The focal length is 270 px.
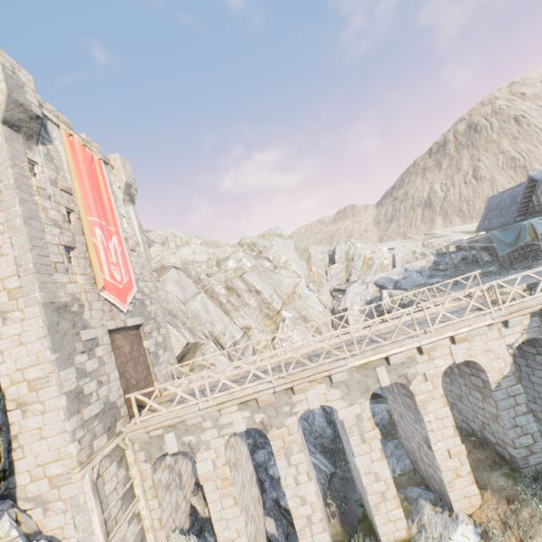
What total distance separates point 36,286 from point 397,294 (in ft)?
77.1

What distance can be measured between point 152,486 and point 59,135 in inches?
618

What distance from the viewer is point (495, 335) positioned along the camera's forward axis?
10.9m

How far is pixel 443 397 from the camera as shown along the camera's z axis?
422 inches

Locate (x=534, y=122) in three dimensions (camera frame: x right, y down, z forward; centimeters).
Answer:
(7197, -4055, 7394)

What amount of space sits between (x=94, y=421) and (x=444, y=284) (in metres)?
25.1

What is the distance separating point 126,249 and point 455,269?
98.8ft

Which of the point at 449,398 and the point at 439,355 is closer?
the point at 439,355

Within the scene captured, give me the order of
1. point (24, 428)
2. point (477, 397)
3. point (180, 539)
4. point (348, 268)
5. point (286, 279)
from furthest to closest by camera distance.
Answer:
point (348, 268), point (286, 279), point (477, 397), point (180, 539), point (24, 428)

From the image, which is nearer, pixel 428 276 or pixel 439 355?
pixel 439 355

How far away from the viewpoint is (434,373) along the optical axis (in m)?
10.8

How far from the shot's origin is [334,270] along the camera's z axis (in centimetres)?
3312

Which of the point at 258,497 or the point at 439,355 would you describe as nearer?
the point at 439,355

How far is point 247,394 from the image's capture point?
10.6 metres

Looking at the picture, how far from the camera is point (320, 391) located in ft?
35.5

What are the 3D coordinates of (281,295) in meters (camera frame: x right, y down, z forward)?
(1.12, 2.64, 28.61)

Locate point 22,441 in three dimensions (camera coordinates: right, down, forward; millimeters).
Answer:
(-7732, 5308, 8430)

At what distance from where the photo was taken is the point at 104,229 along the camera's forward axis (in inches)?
527

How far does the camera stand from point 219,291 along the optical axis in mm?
27297

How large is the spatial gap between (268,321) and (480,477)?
59.9 ft

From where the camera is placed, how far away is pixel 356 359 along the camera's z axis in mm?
10625

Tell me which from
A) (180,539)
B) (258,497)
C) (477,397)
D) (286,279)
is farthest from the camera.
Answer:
(286,279)

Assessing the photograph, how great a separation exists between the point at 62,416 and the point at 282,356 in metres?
9.41
